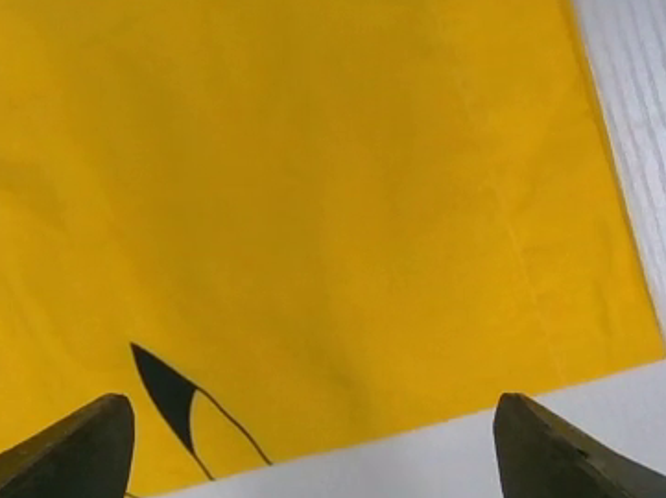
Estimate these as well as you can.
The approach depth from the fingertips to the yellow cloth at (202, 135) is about 16.1 cm.
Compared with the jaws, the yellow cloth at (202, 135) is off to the left.
